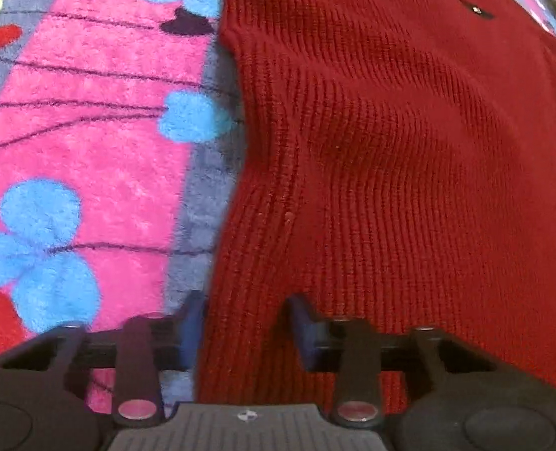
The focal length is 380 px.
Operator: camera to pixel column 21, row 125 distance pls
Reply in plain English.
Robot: The depth is 15.5 centimeters.
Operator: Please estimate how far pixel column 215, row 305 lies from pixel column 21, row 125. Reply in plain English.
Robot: Roughly 13.6 centimeters in a straight line.
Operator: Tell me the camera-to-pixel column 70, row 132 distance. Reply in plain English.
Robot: Approximately 16.4 centimeters.
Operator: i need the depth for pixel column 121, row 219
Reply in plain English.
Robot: The camera is 16.2 centimeters from pixel column 121, row 219.
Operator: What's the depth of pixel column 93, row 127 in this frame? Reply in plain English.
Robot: I'd say 16.9 centimeters.
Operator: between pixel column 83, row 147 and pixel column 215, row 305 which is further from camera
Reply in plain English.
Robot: Pixel column 83, row 147 is further away.
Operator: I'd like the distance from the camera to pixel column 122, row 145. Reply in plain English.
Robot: That's 17.3 centimeters.
